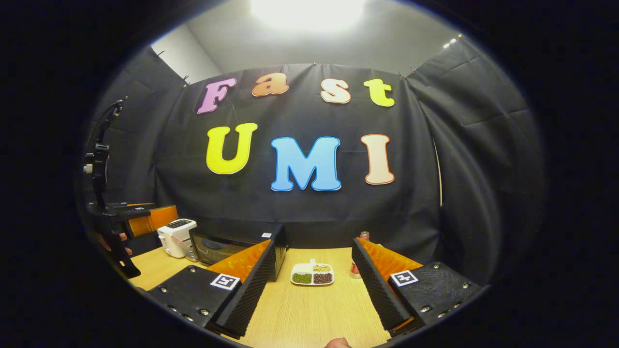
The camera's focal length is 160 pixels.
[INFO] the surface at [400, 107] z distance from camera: 28.8 in.
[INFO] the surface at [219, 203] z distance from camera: 27.4 in.
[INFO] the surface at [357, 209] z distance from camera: 27.1 in.
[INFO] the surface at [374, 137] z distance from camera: 28.1 in.
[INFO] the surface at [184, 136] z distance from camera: 28.6 in.
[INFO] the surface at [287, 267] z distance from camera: 20.7 in.
